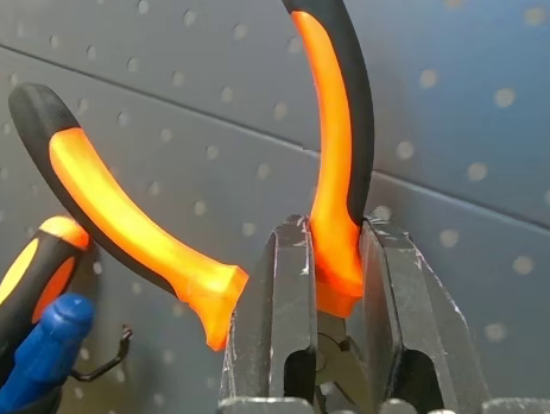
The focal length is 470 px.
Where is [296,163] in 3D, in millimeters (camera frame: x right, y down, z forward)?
(8, -16, 181)

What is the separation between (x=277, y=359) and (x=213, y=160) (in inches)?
5.24

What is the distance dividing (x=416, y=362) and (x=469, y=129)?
0.098 meters

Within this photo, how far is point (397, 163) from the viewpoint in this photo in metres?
0.164

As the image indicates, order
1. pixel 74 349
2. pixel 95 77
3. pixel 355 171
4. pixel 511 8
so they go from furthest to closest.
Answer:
1. pixel 95 77
2. pixel 74 349
3. pixel 511 8
4. pixel 355 171

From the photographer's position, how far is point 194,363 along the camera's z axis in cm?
21.6

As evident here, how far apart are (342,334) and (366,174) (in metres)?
0.045

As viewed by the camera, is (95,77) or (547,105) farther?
(95,77)

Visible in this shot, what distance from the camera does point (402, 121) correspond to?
16.2 cm

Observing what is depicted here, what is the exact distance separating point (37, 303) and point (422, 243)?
0.528 feet

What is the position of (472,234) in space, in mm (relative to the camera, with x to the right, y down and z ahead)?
(65, 9, 154)

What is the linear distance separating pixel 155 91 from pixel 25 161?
0.307ft

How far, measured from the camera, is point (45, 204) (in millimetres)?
249

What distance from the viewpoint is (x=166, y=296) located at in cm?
21.9

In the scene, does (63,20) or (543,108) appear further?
(63,20)

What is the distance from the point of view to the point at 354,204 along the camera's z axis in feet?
0.383

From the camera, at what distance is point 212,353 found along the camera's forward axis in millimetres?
211

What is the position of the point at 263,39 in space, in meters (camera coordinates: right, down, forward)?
(-0.005, -0.064, 0.182)

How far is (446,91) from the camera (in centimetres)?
15.4

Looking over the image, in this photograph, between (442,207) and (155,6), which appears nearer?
(442,207)

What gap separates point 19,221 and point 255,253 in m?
0.146

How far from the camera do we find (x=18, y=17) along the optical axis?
9.50 inches

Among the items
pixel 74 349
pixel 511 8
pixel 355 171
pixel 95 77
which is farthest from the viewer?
pixel 95 77
